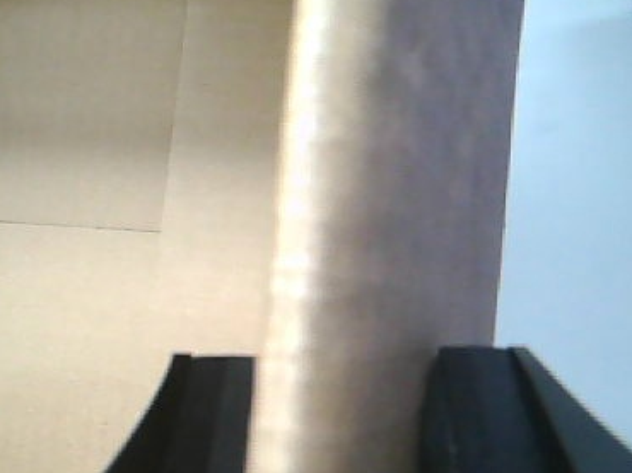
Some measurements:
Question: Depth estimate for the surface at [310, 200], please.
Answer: 8.6 cm.

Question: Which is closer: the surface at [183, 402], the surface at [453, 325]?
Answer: The surface at [183, 402].

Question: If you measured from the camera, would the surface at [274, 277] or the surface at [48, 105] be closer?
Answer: The surface at [274, 277].

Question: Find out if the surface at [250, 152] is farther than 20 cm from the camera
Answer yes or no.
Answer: Yes.

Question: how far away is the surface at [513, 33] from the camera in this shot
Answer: 18.5 cm.

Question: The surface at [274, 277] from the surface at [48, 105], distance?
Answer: 31.6 cm.

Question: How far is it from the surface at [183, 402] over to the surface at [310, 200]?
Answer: 3.1 cm.

